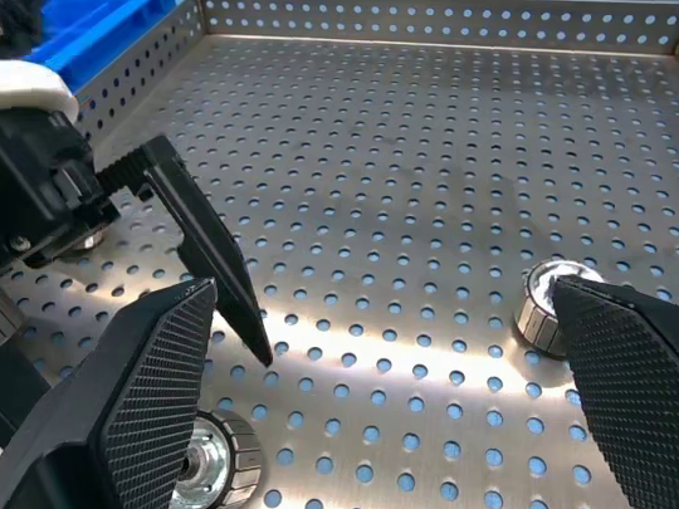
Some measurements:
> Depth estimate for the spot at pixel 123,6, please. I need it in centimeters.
It's about 38.9 centimeters away.
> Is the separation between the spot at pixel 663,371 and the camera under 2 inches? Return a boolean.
False
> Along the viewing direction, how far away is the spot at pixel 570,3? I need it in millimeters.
Roughly 398 millimeters from the viewpoint.
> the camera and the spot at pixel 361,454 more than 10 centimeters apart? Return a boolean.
True
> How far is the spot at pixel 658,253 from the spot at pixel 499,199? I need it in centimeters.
8.6 centimeters or so.
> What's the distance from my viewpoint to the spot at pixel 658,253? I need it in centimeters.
Estimated at 26.5 centimeters.
